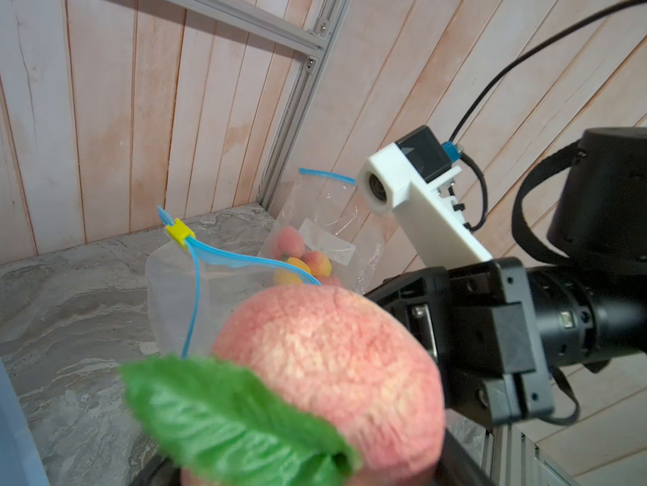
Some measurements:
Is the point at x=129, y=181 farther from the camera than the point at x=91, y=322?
yep
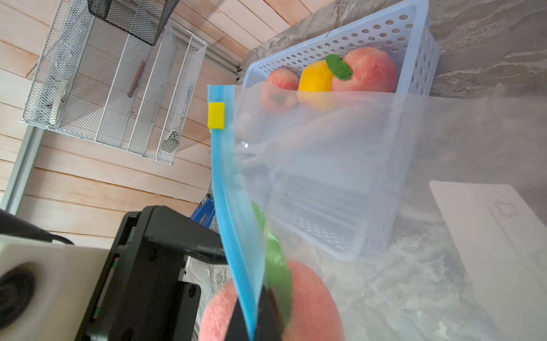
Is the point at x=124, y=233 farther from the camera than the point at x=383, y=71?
nope
